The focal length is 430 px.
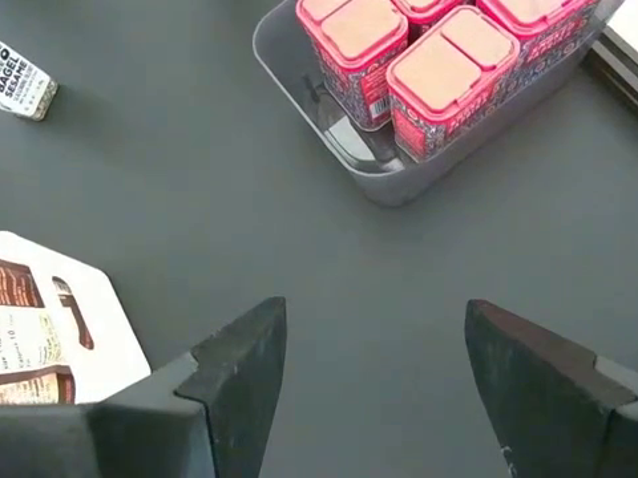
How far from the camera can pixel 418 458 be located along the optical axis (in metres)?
0.266

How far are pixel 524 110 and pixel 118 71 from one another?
13.84 inches

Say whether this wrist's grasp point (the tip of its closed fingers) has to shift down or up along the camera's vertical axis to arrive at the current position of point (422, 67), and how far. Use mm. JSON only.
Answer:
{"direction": "up", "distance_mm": 113}

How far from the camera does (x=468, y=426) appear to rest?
0.865 ft

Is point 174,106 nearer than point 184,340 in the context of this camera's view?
No

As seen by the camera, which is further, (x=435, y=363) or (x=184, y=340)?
(x=184, y=340)

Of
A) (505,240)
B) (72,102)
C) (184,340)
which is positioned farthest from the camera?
(72,102)

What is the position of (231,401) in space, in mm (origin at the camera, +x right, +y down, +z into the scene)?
(-13, 25, 67)

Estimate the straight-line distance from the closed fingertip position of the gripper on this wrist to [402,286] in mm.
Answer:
191

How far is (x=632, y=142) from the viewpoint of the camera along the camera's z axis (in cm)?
27.9

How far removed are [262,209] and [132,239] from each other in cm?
11.3

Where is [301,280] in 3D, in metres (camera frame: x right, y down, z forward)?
(-0.013, 0.030, 0.313)

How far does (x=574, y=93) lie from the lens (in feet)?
0.972

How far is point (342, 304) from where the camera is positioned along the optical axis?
0.302 m

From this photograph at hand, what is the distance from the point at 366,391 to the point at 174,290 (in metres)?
0.164

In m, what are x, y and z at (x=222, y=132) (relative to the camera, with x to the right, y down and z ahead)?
(-0.079, -0.088, 0.360)

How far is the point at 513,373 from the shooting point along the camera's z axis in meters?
0.081

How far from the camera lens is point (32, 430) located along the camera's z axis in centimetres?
3.5

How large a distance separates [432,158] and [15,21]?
46.3 centimetres

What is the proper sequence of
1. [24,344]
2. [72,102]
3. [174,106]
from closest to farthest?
[24,344]
[174,106]
[72,102]

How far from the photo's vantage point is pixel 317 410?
288mm

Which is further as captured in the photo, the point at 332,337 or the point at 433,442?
the point at 332,337

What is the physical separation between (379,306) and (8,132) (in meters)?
0.386

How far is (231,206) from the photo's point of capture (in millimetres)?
341

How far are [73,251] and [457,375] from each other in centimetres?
31.9

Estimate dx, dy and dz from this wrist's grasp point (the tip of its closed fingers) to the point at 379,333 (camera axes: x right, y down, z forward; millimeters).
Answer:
(26, 46, 182)

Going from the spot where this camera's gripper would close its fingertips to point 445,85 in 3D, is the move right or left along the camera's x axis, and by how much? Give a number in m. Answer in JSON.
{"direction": "right", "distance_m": 0.052}
